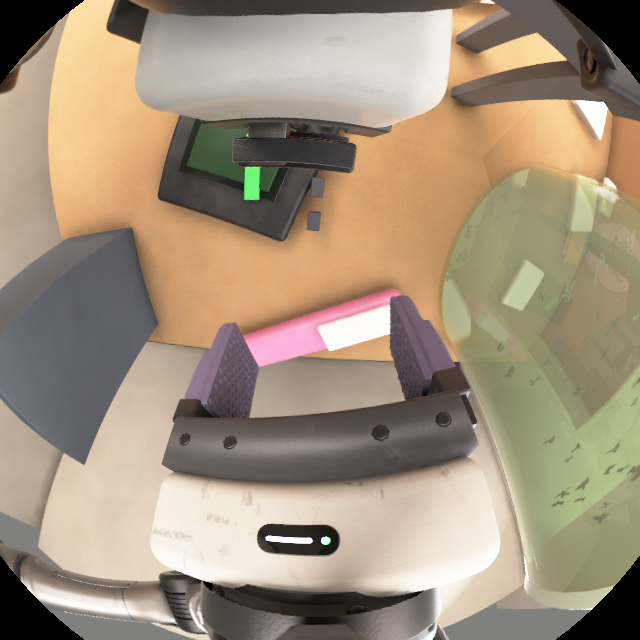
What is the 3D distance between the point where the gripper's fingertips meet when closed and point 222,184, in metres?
0.27

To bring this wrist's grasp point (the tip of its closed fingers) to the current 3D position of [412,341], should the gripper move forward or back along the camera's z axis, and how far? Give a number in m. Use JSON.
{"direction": "back", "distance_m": 0.042}

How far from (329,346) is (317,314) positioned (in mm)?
62

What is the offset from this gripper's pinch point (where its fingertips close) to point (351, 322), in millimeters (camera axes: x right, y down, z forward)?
(54, -5, 263)

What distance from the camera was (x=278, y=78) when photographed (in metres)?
0.02

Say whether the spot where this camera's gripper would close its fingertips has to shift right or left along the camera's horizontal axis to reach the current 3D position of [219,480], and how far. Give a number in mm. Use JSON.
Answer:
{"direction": "left", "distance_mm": 26}

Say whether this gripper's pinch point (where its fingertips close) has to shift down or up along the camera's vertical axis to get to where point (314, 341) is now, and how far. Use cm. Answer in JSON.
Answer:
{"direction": "down", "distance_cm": 3.0}

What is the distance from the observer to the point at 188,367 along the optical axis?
4.458 ft

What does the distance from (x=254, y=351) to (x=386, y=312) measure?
10.04 inches

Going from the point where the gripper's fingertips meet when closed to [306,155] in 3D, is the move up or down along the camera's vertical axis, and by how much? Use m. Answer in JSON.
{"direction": "up", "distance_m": 0.058}

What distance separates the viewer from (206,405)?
8.4cm

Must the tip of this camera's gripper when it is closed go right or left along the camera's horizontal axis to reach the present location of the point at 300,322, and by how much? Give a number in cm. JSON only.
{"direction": "left", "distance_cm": 3.2}

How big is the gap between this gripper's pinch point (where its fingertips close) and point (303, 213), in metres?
0.26

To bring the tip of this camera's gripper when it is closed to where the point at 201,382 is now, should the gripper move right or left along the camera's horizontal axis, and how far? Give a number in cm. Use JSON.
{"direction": "left", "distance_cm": 4.8}

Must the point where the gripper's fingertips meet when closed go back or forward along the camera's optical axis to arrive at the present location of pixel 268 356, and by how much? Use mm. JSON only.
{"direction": "forward", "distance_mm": 325}

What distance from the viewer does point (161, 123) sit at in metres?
0.21

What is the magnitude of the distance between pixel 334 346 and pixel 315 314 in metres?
0.07

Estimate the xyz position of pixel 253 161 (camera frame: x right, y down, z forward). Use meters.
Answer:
(-0.021, -0.049, 0.061)

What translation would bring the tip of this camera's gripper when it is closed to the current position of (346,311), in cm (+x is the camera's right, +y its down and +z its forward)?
(4.6, -2.3, 26.9)

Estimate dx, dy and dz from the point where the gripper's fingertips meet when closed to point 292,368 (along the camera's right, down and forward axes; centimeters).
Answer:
(-17.1, 29.5, 134.4)
